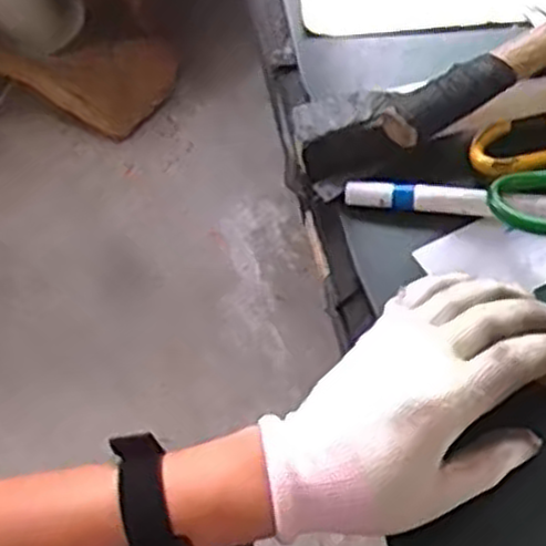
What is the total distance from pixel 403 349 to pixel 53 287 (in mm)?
1149

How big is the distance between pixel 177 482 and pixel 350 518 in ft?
0.284

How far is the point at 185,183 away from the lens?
5.252 feet

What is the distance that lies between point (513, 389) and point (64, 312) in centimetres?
118.3

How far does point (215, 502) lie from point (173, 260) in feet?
3.666

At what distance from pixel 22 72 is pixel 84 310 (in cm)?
53.4

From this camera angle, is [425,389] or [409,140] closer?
[425,389]

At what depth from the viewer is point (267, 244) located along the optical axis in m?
1.500

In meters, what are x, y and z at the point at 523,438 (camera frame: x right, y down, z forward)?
(0.126, 0.083, 0.417)

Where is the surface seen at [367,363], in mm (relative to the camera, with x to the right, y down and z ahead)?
(49, 47, 438)

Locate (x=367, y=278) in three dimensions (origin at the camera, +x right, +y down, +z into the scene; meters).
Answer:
(0.057, 0.003, 0.508)

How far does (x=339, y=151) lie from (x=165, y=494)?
9.17 inches

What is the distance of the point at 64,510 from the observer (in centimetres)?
42.4

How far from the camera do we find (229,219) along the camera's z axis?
1549 mm

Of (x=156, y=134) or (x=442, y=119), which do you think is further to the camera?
(x=156, y=134)

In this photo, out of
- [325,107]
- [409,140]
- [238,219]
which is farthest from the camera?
[238,219]

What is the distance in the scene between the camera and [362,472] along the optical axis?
406 millimetres

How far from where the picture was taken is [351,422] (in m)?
0.418

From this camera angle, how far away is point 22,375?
58.04 inches

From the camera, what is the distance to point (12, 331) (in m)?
1.519

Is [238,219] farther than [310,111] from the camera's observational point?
Yes

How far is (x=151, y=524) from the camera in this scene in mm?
415

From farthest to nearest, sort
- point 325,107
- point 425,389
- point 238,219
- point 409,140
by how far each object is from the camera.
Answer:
point 238,219, point 325,107, point 409,140, point 425,389
